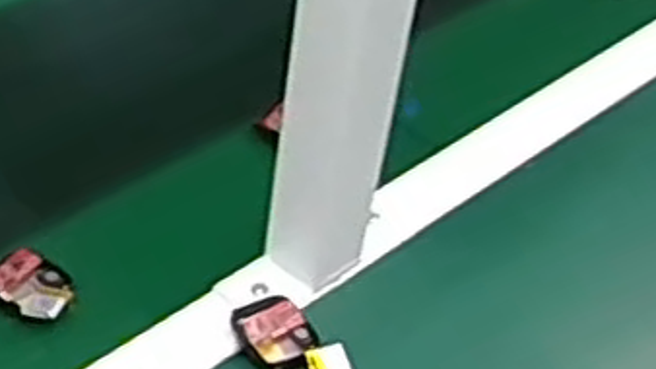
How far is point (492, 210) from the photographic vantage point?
0.863 meters

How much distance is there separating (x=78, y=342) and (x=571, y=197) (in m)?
0.383

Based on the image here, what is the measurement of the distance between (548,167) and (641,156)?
0.061 meters

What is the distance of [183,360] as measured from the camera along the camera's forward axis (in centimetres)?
59.3

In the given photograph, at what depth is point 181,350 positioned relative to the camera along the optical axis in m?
0.597

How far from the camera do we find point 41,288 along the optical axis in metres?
0.618

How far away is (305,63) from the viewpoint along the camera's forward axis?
583 millimetres

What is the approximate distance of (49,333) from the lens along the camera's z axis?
1.986 ft

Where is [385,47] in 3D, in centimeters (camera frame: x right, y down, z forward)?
(2.6, -6.3, 56.3)

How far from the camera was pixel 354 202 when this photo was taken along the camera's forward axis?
0.623m

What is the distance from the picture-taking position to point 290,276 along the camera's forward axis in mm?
645

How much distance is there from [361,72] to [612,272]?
328 mm

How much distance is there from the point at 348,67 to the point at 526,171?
1.050 feet

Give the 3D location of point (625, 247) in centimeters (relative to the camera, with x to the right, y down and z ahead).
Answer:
(19.7, 4.2, 82.4)

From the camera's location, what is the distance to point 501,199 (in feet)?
2.831

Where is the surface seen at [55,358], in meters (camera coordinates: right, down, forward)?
(-0.137, 0.087, 0.593)

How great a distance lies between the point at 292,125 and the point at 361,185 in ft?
0.160
